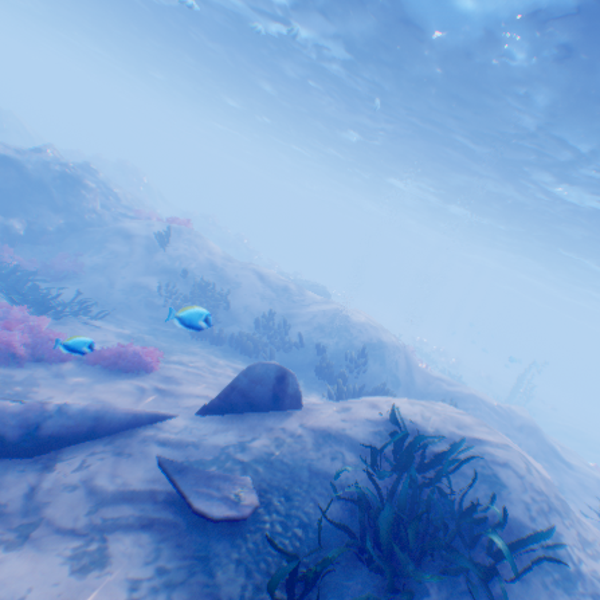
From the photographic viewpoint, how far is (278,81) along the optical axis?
25.3m

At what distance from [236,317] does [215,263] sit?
3.04 metres

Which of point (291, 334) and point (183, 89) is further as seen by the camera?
point (183, 89)

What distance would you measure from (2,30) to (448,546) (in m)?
77.7

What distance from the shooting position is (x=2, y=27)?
189 ft

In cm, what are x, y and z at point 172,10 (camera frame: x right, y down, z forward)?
(-634, -1476, 2252)

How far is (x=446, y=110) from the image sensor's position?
18.1m

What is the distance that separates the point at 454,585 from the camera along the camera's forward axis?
17.2ft

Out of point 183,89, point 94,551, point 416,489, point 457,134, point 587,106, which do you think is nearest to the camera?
point 94,551

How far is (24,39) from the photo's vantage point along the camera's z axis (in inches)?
2299

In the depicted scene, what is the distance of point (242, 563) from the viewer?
16.3 ft

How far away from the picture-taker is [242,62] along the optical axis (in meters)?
25.2

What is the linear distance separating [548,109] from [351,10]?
7.57 meters

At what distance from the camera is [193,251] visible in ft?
60.8

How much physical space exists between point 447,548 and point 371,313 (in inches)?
1868

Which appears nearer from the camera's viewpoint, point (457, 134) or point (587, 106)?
point (587, 106)

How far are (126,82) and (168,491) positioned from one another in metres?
58.3

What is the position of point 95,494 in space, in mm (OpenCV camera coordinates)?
(-2520, 2439, 5715)

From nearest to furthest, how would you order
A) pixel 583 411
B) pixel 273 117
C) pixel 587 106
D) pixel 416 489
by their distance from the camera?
pixel 416 489 < pixel 587 106 < pixel 273 117 < pixel 583 411

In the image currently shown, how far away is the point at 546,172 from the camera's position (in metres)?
19.1

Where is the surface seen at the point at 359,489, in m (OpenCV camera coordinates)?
(0.84, 2.60, 5.87)

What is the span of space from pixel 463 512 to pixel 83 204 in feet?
61.2

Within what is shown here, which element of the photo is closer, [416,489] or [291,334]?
[416,489]
